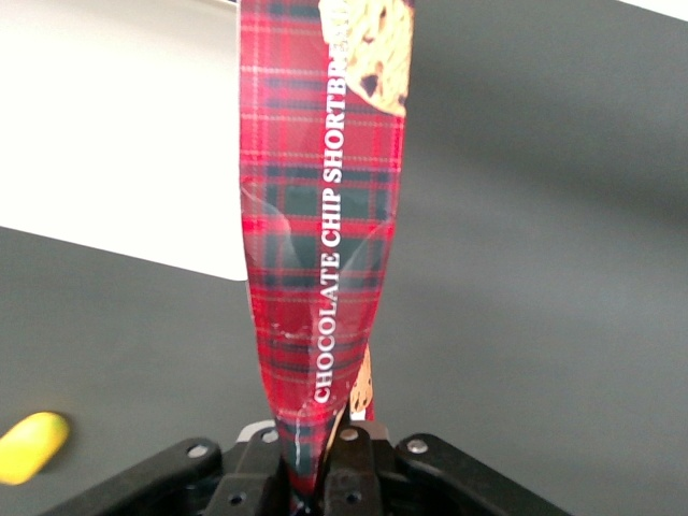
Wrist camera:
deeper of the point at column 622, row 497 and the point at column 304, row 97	the point at column 622, row 497
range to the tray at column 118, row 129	16.0 inches
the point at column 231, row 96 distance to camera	16.1 inches
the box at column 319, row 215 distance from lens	3.3 inches
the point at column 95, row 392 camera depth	17.7 inches
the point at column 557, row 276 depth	18.5 inches
